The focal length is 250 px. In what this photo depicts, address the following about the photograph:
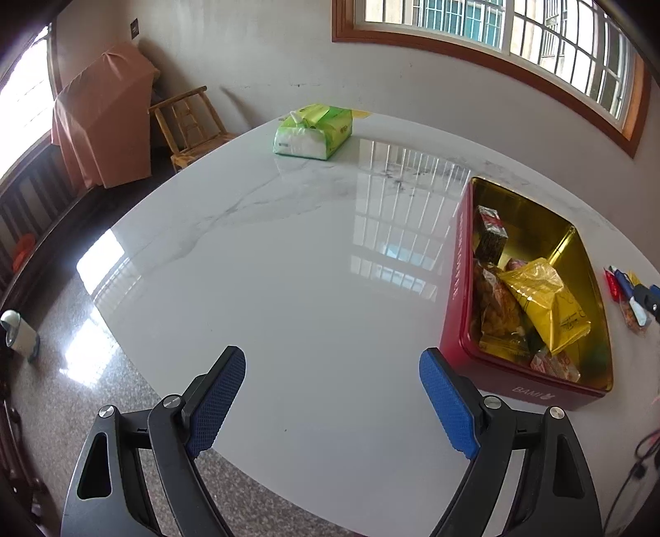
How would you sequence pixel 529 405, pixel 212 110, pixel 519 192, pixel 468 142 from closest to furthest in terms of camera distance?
1. pixel 529 405
2. pixel 519 192
3. pixel 468 142
4. pixel 212 110

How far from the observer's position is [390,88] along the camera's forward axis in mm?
871

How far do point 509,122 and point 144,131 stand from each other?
86.35 inches

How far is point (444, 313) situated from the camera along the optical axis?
0.670ft

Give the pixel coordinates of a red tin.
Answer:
[457,264]

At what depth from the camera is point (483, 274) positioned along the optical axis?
0.647ft

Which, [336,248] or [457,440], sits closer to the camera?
[457,440]

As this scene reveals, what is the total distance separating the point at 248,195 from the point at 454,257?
0.261m

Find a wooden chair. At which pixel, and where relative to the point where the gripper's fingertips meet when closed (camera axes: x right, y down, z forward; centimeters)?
(189,124), offset (-85.1, -96.8, 101.7)

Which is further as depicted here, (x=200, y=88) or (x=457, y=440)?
(x=200, y=88)

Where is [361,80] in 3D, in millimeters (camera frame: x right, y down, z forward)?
(140, -904, 888)

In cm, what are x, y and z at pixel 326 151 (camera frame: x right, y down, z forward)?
(-0.7, -19.3, 35.1)

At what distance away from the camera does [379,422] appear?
0.152m

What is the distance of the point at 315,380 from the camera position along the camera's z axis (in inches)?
6.76

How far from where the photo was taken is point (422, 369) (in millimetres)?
105

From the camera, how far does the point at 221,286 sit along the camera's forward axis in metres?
0.221

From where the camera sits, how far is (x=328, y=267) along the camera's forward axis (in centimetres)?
23.4

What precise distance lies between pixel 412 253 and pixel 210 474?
2.867ft

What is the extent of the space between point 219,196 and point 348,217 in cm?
18.2

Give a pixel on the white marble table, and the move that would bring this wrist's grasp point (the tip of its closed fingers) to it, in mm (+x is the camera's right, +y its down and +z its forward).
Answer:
[288,269], offset (-39, -44, 103)

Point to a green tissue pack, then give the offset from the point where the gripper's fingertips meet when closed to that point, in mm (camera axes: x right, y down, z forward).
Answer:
(313, 132), offset (-25, -254, 205)
